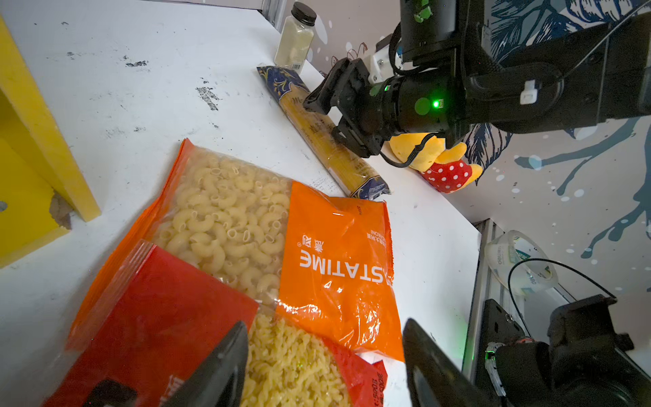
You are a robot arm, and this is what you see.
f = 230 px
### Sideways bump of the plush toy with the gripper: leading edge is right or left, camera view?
right

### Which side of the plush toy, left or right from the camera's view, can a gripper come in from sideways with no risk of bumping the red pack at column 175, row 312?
right

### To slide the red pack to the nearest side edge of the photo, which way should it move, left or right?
left

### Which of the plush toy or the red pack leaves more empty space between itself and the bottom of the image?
the plush toy

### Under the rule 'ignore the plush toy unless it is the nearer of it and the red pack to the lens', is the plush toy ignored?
yes

